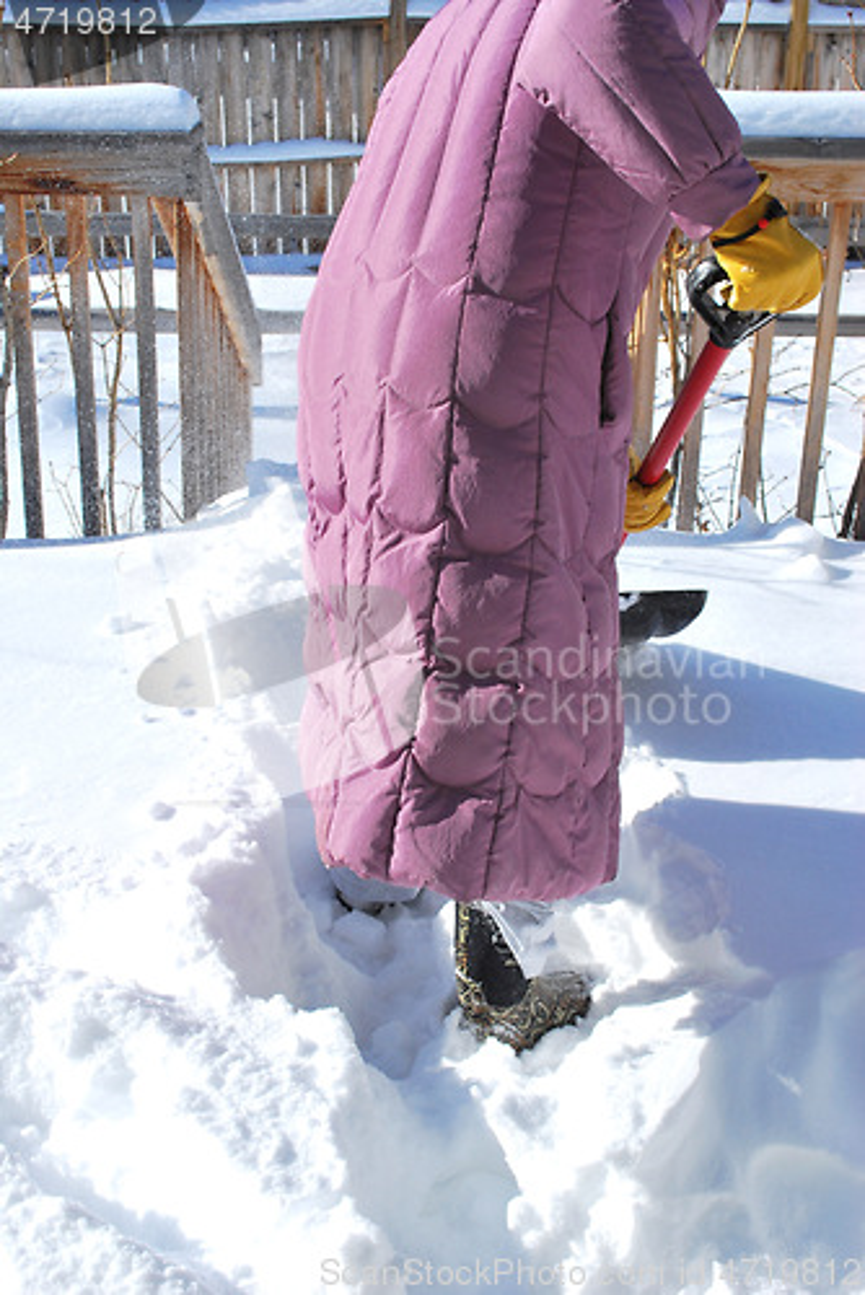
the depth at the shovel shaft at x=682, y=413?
2550 millimeters
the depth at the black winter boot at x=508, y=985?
2471 millimeters
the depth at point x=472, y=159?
2099 millimeters
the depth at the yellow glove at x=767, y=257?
2250 millimeters
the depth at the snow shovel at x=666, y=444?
2544 millimeters
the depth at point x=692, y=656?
3587 millimeters
